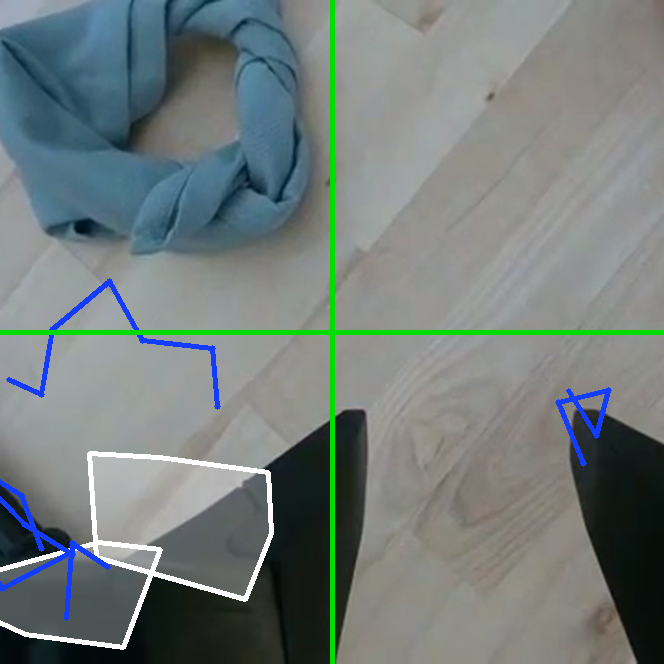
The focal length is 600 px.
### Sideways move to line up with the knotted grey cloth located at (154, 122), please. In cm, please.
About 14.7 cm to the left, I think.

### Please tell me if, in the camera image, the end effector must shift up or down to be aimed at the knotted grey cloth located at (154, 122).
It's up.

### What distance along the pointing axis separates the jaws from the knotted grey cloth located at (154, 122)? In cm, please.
The knotted grey cloth located at (154, 122) is 22.5 cm ahead.

